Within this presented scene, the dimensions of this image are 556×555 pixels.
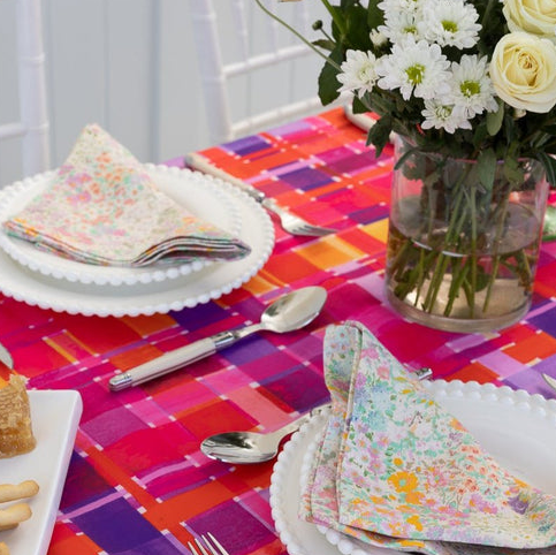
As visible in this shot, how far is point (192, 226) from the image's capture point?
50.4 inches

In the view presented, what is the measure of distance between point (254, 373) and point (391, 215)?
0.78 feet

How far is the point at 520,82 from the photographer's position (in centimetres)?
98

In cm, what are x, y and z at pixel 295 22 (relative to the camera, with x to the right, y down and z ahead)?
(3, -48, 213)

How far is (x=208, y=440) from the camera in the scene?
42.0 inches

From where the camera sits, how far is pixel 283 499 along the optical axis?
0.97 m

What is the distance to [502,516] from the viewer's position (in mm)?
933

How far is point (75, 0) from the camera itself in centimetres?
275

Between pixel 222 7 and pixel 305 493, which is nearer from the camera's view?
pixel 305 493

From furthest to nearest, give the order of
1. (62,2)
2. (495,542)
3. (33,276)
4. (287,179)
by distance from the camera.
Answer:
(62,2) → (287,179) → (33,276) → (495,542)

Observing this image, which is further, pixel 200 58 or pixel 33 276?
pixel 200 58

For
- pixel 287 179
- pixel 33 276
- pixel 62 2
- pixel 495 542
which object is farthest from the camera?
pixel 62 2

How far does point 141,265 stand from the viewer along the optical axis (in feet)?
4.17

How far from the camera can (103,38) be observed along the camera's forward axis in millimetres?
2859

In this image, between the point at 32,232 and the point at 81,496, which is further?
the point at 32,232

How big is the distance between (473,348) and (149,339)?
1.17 feet

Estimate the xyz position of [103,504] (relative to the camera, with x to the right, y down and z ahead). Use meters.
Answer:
(-0.16, 0.20, 1.00)

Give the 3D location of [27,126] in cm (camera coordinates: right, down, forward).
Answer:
(-39, -24, 175)

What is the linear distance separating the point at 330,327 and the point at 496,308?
0.29 metres

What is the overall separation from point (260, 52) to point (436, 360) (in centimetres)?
211

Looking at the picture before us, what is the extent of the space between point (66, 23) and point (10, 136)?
1087 mm

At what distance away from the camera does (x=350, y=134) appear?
67.3 inches

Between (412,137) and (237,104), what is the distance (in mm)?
2147
